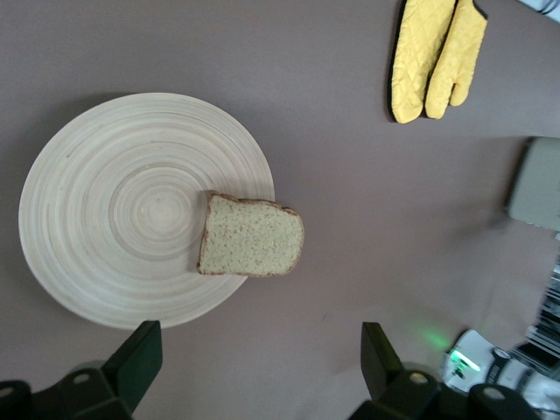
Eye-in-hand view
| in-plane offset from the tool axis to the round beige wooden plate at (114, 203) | 19.6 centimetres to the left; 5.3 centimetres up |
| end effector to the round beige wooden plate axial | 25.2 centimetres |
